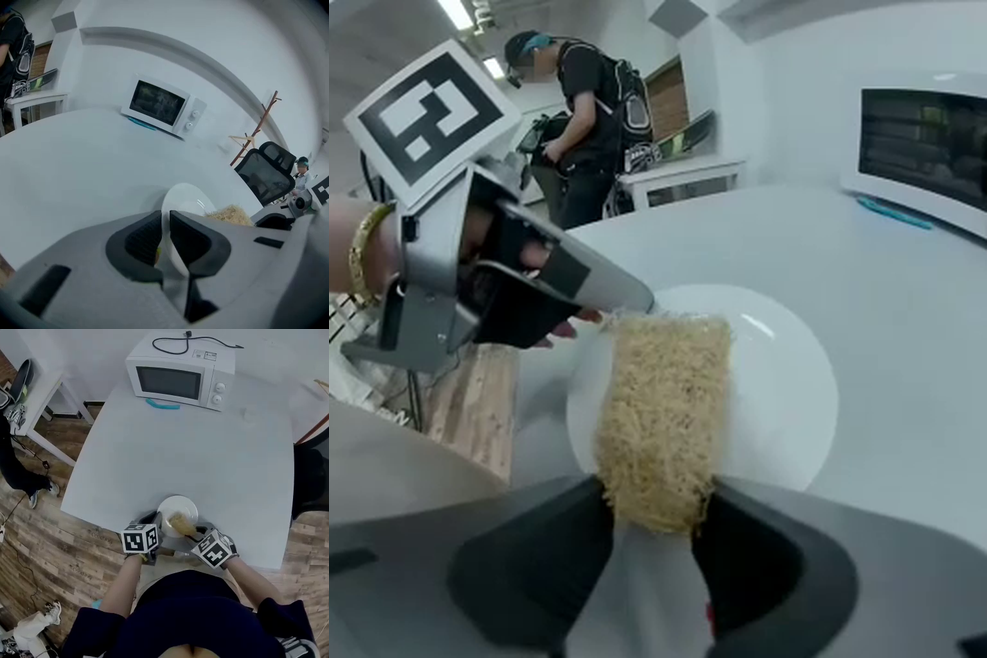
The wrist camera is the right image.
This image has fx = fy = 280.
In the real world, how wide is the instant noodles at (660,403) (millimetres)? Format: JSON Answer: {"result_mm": 46}
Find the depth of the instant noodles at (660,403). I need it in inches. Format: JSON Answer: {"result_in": 3.8}
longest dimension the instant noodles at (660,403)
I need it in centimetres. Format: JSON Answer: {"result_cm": 7.9}
